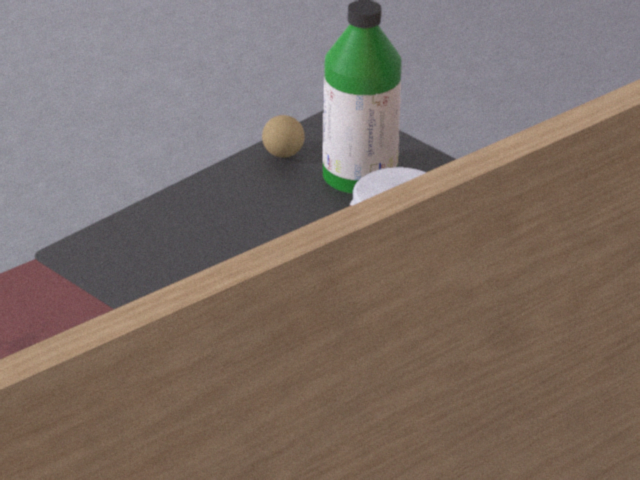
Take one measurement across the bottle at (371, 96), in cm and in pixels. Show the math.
Actual size ~ 6.8 cm
Edge pixels: (324, 95), (399, 98)
Apparent size = sqrt((399 - 324)**2 + (98 - 95)**2) = 75 px
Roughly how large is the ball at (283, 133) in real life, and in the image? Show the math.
Actual size ~ 3.9 cm
Edge pixels: (283, 115), (283, 157)
Apparent size = 157 - 115 = 42 px
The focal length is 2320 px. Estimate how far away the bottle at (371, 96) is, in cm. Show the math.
Distance from the camera = focal length * actual size / apparent size = 2320 * 6.8 / 75 = 210.3 cm
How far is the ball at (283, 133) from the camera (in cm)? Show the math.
Distance from the camera = focal length * actual size / apparent size = 2320 * 3.9 / 42 = 215.4 cm
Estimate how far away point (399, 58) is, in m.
2.094
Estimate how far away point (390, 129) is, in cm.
211.1
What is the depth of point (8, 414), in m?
1.103
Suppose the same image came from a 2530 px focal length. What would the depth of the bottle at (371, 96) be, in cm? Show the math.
Distance from the camera = focal length * actual size / apparent size = 2530 * 6.8 / 75 = 229.4 cm
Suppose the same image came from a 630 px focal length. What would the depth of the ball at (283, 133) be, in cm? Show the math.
Distance from the camera = focal length * actual size / apparent size = 630 * 3.9 / 42 = 58.5 cm
